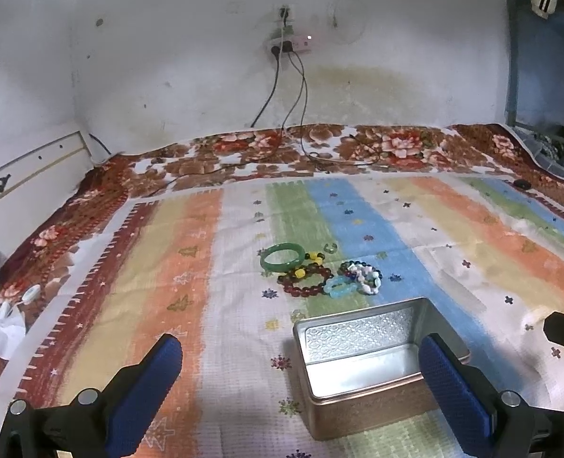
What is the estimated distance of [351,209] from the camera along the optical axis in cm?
63.0

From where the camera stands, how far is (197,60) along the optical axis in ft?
3.425

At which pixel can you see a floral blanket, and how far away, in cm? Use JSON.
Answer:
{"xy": [295, 152], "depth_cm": 104.5}

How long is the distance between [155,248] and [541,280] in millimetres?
719

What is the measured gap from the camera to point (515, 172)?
90.3cm

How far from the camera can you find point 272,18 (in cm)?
97.9

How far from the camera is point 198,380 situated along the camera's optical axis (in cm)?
26.7

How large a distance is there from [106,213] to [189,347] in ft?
1.976

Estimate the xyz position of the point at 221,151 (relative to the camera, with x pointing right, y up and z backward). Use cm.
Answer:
(-23.4, 30.3, -109.0)

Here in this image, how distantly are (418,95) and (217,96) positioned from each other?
897 mm

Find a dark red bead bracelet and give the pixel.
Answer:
[305,281]

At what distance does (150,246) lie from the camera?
0.546m

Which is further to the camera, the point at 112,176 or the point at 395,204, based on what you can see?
the point at 112,176

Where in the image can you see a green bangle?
[283, 257]

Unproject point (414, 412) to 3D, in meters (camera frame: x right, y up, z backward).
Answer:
(0.120, -0.165, -0.206)

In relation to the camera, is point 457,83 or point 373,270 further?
point 457,83

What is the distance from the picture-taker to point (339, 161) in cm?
98.3

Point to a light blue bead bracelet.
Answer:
(339, 288)

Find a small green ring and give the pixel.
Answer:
(330, 248)

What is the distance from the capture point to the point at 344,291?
1.289ft

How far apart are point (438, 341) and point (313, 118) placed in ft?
3.994
